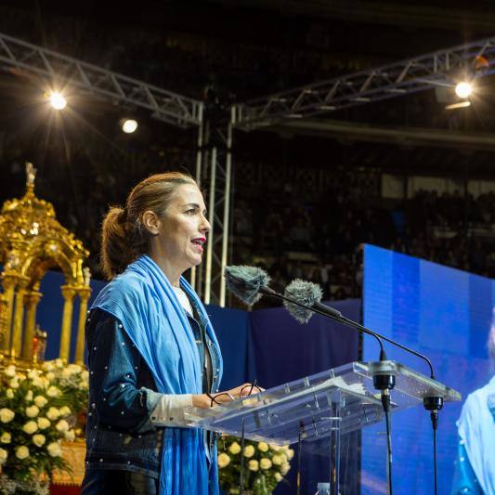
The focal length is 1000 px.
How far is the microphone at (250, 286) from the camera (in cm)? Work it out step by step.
Edges: (225, 279), (270, 279)
Actual span across the line of sight: about 13.0 cm
Span in the image = 270 - 225 = 45 px
Depth = focal length * actual span / span in the image = 1000 * 13.0 / 45 = 288.9 cm
